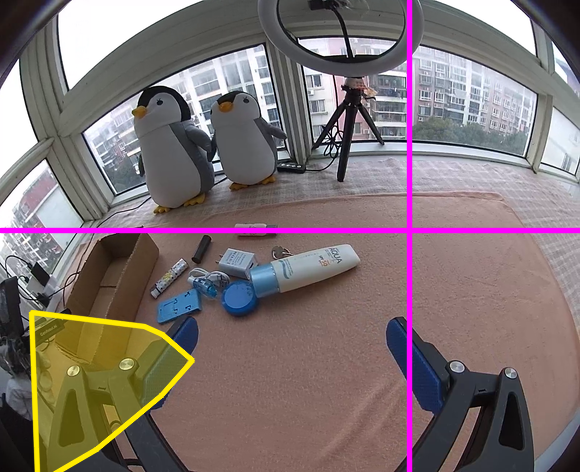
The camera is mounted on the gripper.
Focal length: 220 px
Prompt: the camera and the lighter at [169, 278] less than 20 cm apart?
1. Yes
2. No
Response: 2. No

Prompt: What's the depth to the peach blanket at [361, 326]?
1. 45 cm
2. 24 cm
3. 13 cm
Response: 2. 24 cm

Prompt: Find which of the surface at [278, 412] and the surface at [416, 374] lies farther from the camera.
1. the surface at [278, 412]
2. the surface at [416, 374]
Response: 1. the surface at [278, 412]

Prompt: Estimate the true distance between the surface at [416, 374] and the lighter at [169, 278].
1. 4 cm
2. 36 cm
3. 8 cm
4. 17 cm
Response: 2. 36 cm

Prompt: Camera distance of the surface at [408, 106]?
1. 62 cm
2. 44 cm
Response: 2. 44 cm

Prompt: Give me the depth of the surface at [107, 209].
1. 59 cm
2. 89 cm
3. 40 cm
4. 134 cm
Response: 1. 59 cm

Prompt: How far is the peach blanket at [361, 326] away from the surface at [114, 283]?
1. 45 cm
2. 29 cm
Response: 1. 45 cm

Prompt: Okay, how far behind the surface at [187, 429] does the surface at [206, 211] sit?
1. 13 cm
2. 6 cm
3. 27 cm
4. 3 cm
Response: 3. 27 cm

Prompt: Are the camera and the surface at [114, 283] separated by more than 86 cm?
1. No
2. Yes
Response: 1. No

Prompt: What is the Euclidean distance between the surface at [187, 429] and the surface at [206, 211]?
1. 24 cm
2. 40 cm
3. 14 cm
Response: 2. 40 cm

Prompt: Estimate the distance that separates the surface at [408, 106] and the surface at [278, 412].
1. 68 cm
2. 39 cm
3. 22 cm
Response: 1. 68 cm

